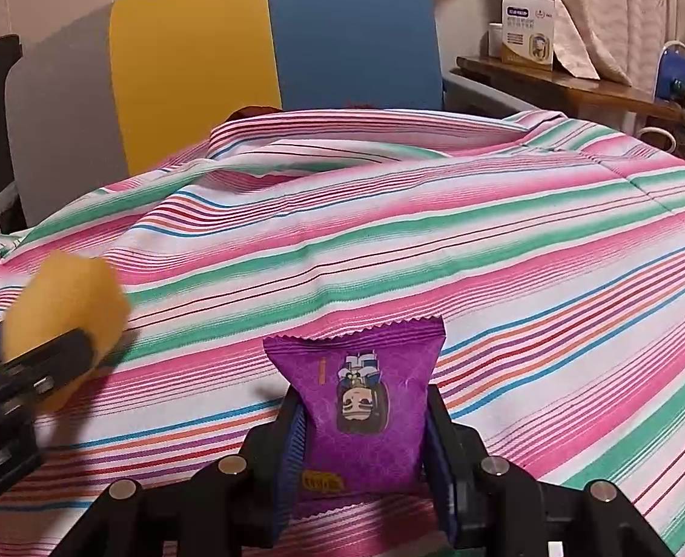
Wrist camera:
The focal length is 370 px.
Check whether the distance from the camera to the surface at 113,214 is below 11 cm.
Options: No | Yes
No
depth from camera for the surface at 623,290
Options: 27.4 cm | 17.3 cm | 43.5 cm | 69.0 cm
17.3 cm
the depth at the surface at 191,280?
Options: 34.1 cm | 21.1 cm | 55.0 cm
21.1 cm
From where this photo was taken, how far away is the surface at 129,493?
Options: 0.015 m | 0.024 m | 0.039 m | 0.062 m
0.062 m
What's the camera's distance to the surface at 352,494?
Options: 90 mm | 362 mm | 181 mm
90 mm
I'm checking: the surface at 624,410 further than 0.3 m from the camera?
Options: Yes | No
No
